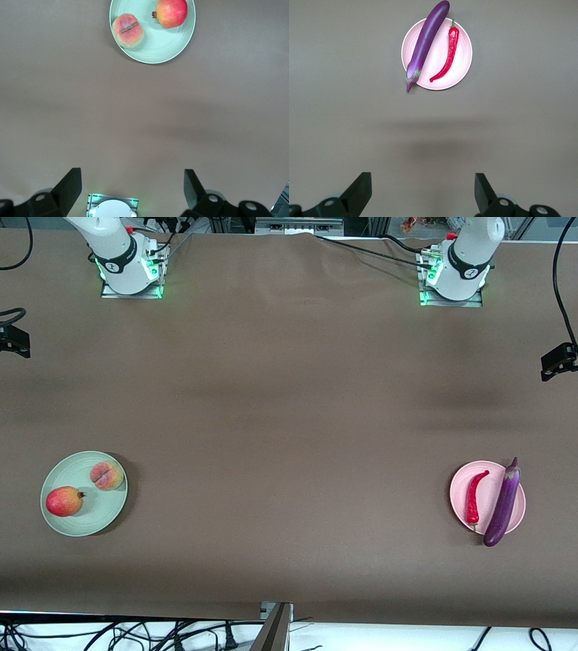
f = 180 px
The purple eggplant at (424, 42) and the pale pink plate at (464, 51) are 11.9 cm apart.
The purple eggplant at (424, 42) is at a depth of 44.7 cm.
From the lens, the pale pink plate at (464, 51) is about 48.8 cm away.
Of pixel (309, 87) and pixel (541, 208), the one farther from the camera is pixel (309, 87).
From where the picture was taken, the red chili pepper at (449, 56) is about 48.6 cm away.
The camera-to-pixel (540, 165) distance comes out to 54.6 cm.
